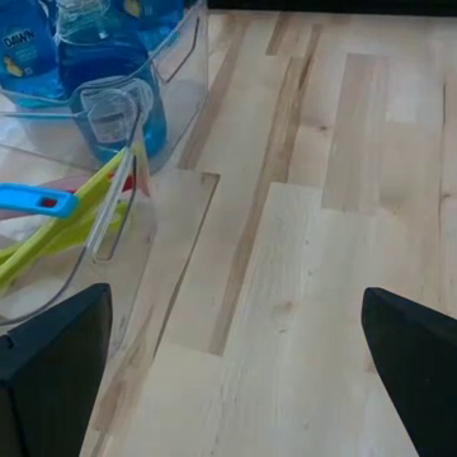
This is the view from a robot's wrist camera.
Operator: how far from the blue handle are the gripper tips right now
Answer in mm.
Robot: 228 mm
